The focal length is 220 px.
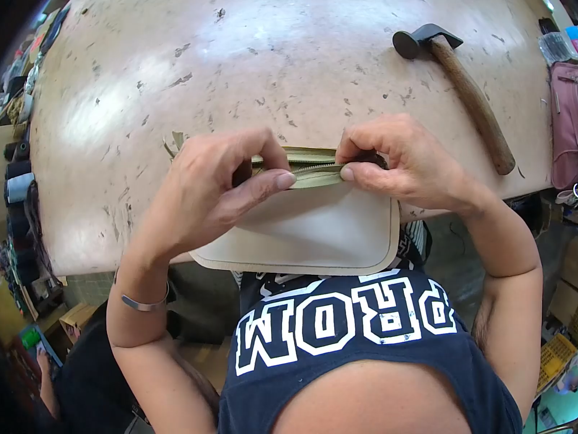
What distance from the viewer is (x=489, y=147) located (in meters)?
0.169

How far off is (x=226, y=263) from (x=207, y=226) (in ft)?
0.390

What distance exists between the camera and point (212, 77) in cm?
19.6

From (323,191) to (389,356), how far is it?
0.149 meters

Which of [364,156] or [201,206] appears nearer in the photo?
[201,206]

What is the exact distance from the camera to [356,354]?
5.90 inches

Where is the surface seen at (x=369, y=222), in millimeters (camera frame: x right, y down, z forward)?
(73, 5, 191)

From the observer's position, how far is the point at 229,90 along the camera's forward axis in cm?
19.8

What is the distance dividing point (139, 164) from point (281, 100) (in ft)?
0.614

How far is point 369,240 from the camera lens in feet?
0.654

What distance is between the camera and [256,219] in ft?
0.634

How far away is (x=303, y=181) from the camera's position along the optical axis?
16.4 cm

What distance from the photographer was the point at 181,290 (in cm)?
104.2

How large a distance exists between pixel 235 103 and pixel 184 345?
147.9 cm

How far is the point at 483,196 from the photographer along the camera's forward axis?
0.120 metres

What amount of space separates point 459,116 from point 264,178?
0.741 feet

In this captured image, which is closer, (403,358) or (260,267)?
(403,358)

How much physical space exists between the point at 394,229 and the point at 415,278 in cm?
5.8

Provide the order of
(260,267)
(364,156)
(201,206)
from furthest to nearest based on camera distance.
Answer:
(260,267) > (364,156) > (201,206)

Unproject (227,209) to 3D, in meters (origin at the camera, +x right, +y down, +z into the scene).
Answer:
(-0.036, -0.004, 0.127)

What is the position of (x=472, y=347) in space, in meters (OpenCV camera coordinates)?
(0.172, 0.126, 0.128)

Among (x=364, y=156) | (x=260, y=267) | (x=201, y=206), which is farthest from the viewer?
(x=260, y=267)
